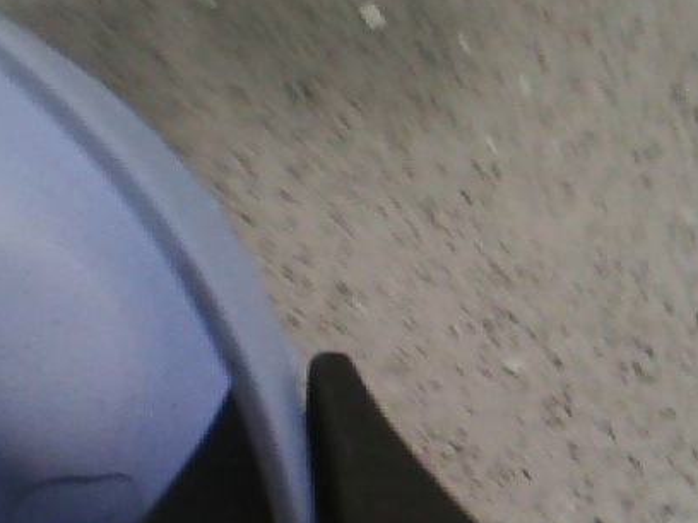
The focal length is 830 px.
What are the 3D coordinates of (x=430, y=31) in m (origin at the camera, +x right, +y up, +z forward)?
(0.024, 0.066, 0.239)

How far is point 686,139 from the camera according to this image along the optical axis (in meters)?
0.232

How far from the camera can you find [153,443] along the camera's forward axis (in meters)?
0.149

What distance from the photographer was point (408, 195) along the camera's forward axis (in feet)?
0.787

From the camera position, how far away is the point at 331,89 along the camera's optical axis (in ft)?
0.796

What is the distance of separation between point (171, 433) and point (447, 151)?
0.125m

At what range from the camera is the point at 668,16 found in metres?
0.231

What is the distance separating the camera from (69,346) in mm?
149

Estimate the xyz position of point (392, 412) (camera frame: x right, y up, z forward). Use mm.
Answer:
(12, -42, 242)

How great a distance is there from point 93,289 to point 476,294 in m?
0.122

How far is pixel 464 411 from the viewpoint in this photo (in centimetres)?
24.0

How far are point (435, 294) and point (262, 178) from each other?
60 mm

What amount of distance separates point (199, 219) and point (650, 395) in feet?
0.475

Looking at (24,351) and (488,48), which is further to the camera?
(488,48)

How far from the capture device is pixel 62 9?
25.3 centimetres

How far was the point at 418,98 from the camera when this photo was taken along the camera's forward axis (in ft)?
0.787

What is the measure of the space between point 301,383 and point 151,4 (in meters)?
0.123

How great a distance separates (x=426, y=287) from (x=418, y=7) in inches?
3.19

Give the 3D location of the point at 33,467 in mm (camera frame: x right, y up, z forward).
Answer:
(-57, -37, 154)

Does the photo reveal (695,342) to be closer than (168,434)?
No

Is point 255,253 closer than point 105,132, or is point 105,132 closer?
point 105,132
